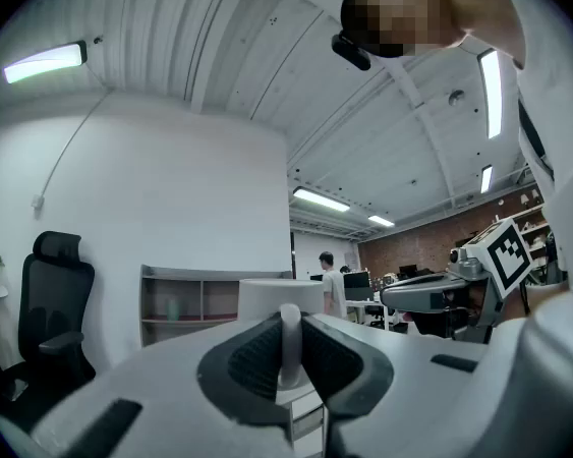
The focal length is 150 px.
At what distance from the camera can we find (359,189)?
2.888m

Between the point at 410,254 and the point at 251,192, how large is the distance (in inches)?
201.70

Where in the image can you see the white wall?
(166,183)

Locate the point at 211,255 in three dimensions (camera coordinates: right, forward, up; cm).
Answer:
(-45.7, 87.0, -16.0)

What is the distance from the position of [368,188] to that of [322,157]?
1381 millimetres

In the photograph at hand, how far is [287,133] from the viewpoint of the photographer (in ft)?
5.670

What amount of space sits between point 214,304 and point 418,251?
541.2cm

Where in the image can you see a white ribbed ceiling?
(217,51)

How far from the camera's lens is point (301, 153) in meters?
2.016

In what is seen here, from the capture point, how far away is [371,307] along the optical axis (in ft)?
9.143

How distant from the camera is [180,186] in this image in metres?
0.885

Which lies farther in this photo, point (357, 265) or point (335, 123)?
point (357, 265)

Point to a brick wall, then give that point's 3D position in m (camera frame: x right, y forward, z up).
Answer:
(422, 252), at (4.146, 3.707, -0.681)

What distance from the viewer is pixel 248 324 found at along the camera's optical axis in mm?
86

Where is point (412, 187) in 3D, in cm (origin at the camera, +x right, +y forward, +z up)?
(269.7, 270.2, 92.2)

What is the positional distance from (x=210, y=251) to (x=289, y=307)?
0.906 meters

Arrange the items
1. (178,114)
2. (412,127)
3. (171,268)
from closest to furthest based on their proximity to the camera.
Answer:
(171,268)
(178,114)
(412,127)

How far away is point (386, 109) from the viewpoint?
129.0 centimetres

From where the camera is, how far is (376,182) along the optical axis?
2641 mm

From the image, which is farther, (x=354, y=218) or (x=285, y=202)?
(x=354, y=218)
